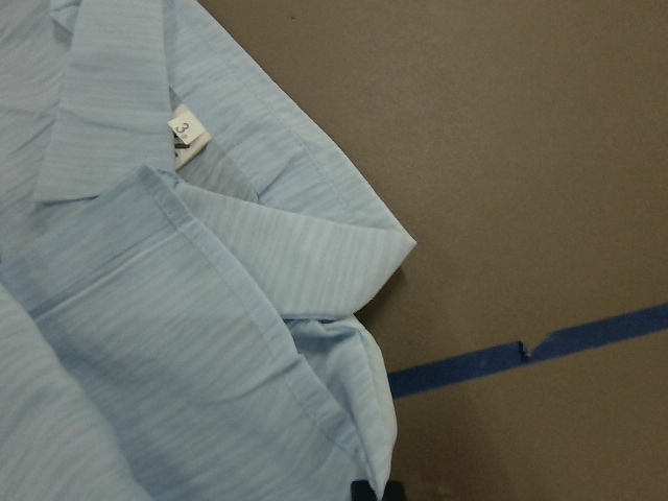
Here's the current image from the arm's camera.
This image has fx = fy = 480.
I need to know if the surface at (395, 63) is closer than 39 cm to the camera. Return JSON. Answer: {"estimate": true}
distance camera the surface at (420, 337)
I need it in centimetres. Return JSON. Answer: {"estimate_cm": 19.1}
how far away is the surface at (575, 218) from the surface at (17, 98)
I need it in centimetres. Return JSON. Answer: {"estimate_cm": 26.3}
What's the depth to the surface at (76, 447)? I need it in centimetres. Return JSON. Answer: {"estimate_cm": 16.7}
